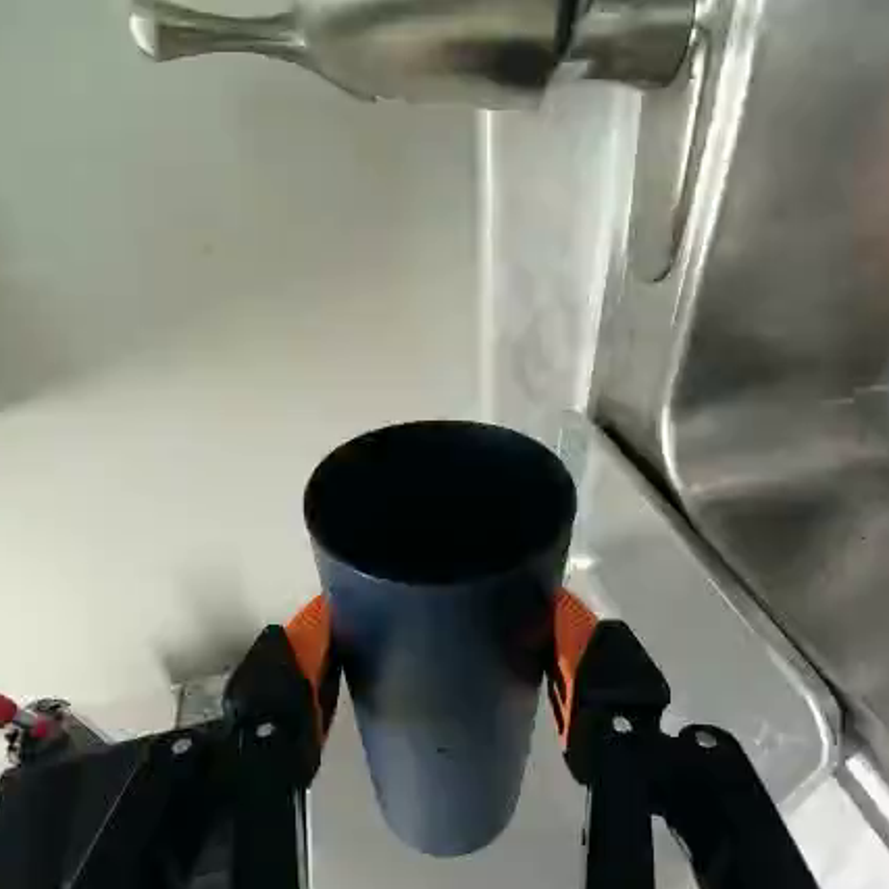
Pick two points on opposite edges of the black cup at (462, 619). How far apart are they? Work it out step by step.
Actual size ≈ 15.6 cm
Endpoints: (424, 424), (504, 826)
Size in the image = √((504 - 424)² + (826 - 424)²) = 410 px
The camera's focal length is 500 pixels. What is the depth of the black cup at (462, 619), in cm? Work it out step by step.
Distance from the camera = focal length · actual size / size in the image = 500 · 15.6 / 410 = 19.0 cm
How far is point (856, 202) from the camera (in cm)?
28.1
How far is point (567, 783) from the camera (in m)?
0.43
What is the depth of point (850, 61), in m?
0.24
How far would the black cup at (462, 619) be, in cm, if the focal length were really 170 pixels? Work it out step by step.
Distance from the camera = focal length · actual size / size in the image = 170 · 15.6 / 410 = 6.5 cm
